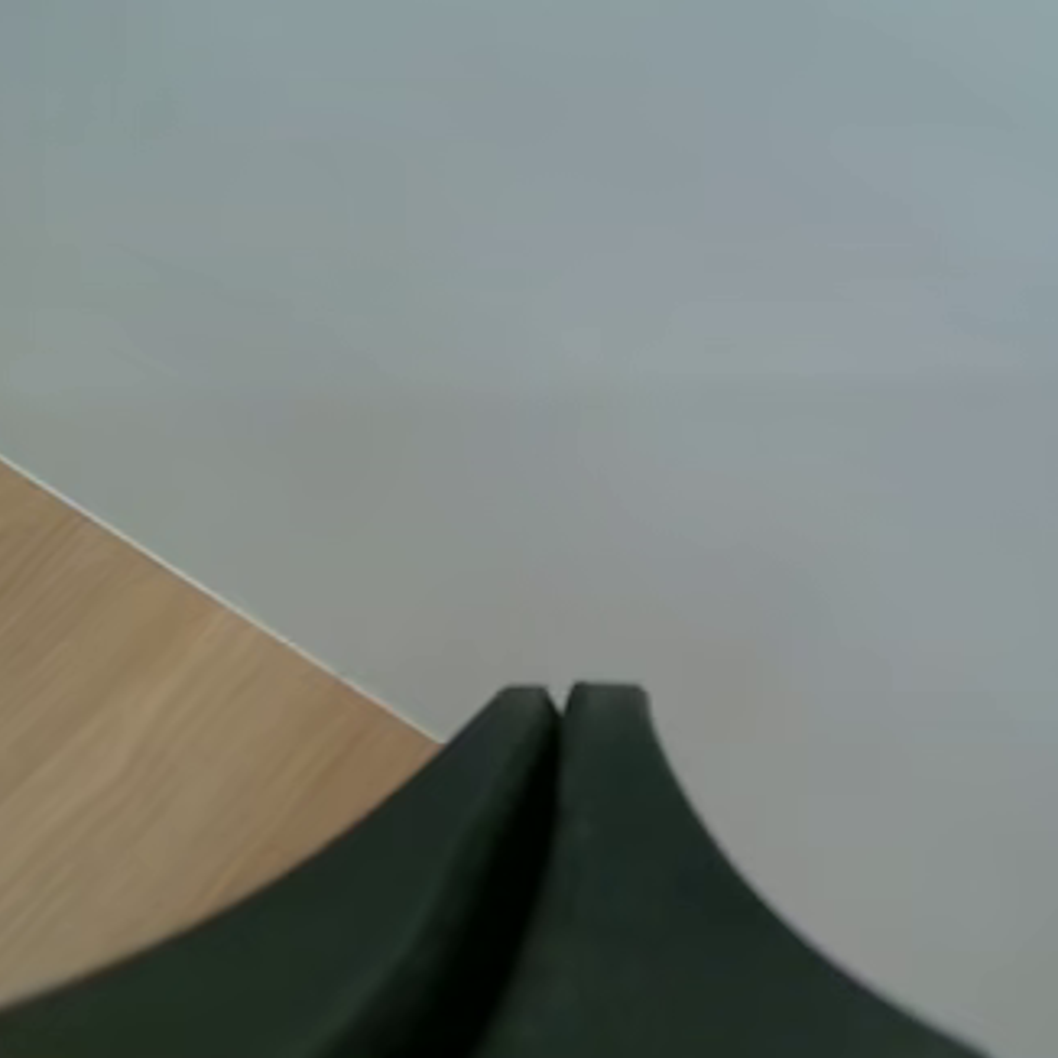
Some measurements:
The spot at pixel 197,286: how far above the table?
16.8 centimeters
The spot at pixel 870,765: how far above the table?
13.8 centimeters
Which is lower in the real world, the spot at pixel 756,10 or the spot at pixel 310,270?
The spot at pixel 310,270
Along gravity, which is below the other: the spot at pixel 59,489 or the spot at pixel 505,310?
The spot at pixel 59,489
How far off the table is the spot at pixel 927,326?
30.9 centimeters
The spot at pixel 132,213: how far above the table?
18.2 centimeters
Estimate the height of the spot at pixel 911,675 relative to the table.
18.8 centimeters
